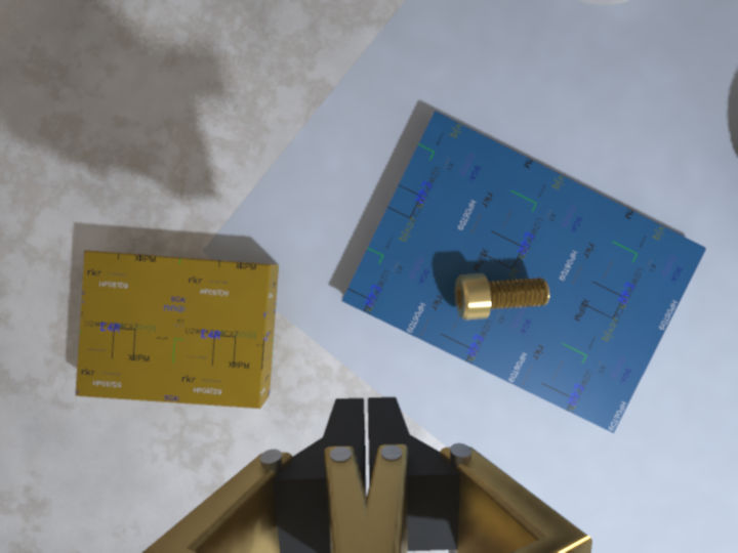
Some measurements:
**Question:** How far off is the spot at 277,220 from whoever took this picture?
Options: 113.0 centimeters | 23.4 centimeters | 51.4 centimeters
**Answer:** 23.4 centimeters

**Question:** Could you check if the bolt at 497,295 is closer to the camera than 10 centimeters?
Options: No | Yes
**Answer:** No

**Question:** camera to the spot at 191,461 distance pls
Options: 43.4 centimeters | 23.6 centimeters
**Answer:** 23.6 centimeters

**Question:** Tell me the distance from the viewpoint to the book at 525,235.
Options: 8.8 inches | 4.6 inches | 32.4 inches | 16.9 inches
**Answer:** 8.8 inches

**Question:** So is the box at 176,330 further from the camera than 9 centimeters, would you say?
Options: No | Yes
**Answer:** Yes

